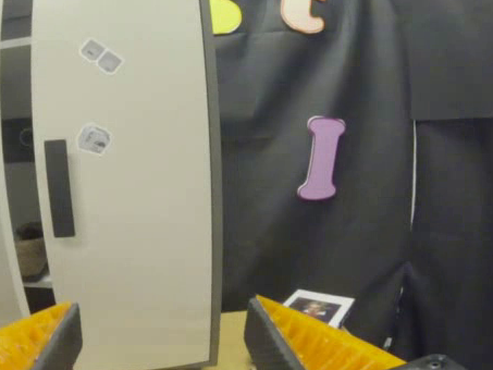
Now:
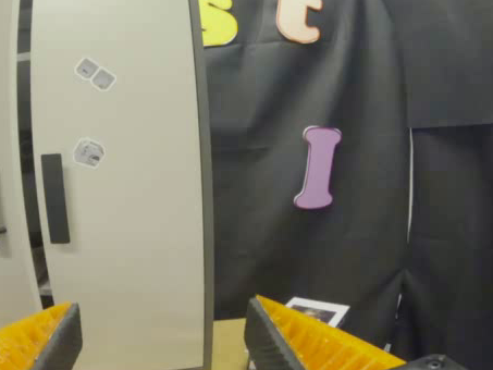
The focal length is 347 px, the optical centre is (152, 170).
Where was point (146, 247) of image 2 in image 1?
[152, 237]
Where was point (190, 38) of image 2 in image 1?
[199, 21]
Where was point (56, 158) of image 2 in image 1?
[60, 144]
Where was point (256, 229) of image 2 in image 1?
[259, 220]
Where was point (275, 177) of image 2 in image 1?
[279, 168]
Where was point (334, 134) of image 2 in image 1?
[338, 125]
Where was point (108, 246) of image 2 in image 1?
[113, 237]
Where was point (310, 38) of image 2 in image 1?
[315, 28]
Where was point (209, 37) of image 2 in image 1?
[215, 24]
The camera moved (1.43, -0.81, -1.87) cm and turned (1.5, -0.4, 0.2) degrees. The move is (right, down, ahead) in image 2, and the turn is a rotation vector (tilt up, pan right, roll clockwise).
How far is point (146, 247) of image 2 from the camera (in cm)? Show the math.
In image 1: (152, 237)
Lens distortion: too large to triangulate
Estimated depth ≈ 52.5 cm
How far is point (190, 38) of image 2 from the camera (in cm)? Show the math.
In image 1: (199, 21)
Lens distortion: too large to triangulate
Estimated depth ≈ 50.5 cm
